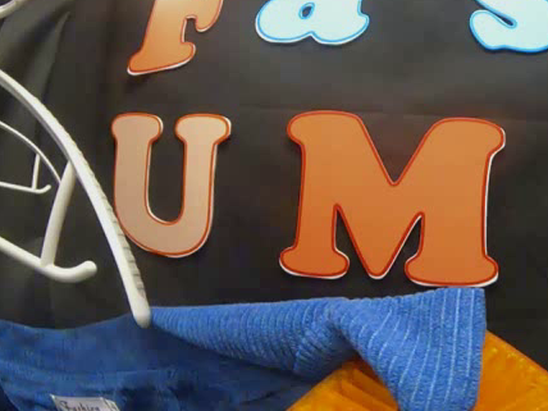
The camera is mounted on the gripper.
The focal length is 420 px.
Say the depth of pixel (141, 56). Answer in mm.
~921 mm

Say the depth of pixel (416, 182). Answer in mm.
~673 mm

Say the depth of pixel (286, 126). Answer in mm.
~763 mm

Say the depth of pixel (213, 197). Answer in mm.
~800 mm

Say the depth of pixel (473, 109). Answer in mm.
~643 mm

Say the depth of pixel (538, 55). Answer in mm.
~603 mm

